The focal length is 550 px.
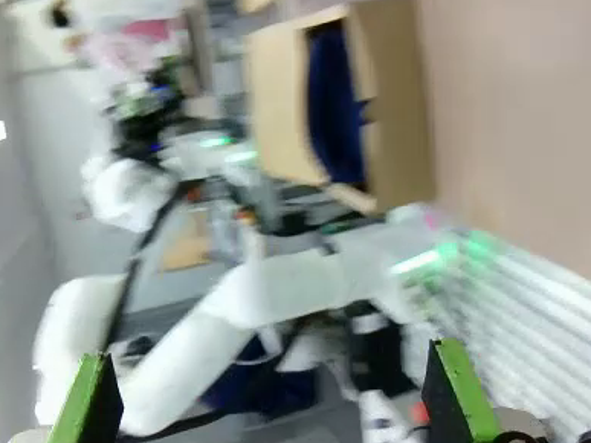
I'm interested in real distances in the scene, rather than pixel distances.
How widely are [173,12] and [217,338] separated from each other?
3522 millimetres

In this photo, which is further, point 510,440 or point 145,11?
point 145,11

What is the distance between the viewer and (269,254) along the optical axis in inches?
102.49

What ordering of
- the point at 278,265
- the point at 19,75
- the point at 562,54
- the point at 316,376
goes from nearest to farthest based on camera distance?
1. the point at 562,54
2. the point at 278,265
3. the point at 316,376
4. the point at 19,75

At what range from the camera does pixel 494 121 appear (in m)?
0.514

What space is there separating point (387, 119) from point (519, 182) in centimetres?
17.9

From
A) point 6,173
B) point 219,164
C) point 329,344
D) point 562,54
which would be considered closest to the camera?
point 562,54

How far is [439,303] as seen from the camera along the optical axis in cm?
95.5

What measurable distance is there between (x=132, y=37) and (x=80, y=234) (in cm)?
247.4

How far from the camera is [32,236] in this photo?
483.2 centimetres

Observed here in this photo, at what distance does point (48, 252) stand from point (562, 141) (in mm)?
5737

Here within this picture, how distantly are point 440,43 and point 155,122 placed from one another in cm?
58.3

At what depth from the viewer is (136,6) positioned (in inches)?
145.15

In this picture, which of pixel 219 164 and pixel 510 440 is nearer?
pixel 510 440

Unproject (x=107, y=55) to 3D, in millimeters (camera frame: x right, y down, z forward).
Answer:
(-1479, -1330, 4123)

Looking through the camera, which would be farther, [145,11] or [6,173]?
[6,173]

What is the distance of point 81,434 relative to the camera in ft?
0.350

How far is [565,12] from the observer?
378 millimetres

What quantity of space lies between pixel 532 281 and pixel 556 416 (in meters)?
0.199

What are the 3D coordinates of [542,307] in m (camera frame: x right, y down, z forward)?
(0.341, 0.117, 0.708)

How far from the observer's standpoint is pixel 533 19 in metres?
0.417

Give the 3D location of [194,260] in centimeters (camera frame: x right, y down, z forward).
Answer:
(-64.7, 25.2, 353.9)

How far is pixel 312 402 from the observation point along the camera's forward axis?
123.17 inches
